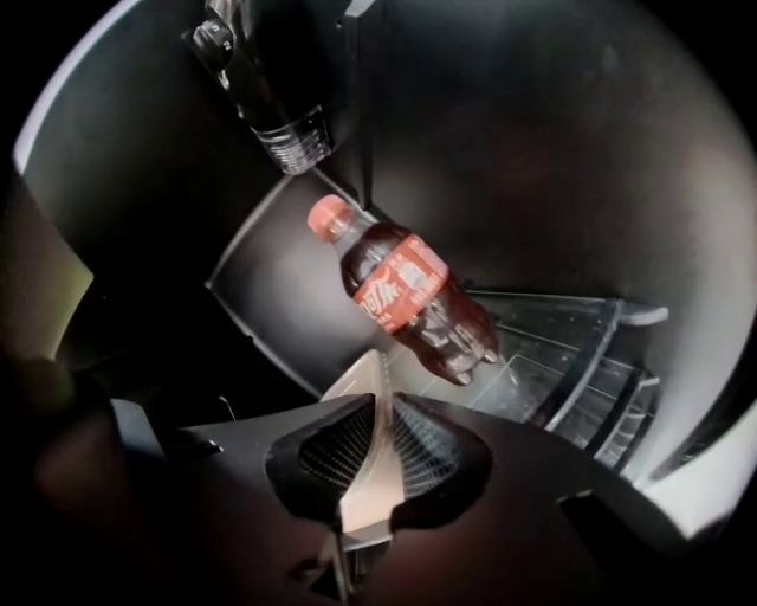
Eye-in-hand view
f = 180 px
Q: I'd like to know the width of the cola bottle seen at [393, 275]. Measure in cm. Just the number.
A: 5.6
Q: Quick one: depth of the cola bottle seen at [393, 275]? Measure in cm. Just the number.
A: 10.2
